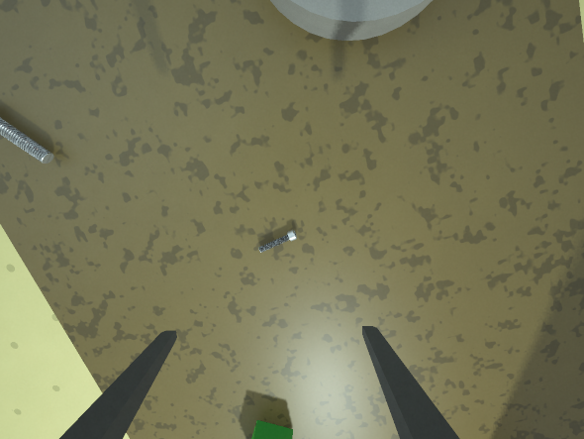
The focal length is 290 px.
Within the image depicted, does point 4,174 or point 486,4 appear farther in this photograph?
point 4,174

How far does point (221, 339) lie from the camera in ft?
0.654

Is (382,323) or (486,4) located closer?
(486,4)

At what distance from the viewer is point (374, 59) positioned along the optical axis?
0.152m

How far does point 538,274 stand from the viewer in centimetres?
17.8

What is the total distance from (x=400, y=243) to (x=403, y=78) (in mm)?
93

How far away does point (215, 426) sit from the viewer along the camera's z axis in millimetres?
219

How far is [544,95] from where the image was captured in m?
0.153

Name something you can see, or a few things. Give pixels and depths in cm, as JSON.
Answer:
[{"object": "bolt", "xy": [279, 241], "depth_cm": 17.4}]

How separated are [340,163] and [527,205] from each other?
111 mm

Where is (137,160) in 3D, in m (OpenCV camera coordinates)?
(-0.093, -0.036, 0.170)

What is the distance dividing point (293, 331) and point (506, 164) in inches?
6.43

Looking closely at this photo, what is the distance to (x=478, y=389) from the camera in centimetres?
20.1

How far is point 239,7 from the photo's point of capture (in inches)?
5.84

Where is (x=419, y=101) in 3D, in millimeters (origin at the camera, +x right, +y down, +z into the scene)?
(69, -64, 156)

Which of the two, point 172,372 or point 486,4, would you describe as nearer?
point 486,4

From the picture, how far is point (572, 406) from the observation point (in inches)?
7.91

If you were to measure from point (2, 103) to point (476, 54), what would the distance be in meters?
0.267
